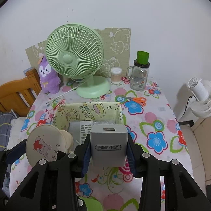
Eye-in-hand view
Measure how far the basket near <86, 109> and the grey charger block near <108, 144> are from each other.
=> 218mm
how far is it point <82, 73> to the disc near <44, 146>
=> 273mm
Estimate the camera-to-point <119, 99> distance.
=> 433mm
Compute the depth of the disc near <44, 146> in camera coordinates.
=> 110mm
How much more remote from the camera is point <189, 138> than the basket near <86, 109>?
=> 623mm
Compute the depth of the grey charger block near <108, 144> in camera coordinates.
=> 95mm
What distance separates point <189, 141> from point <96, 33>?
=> 1455mm
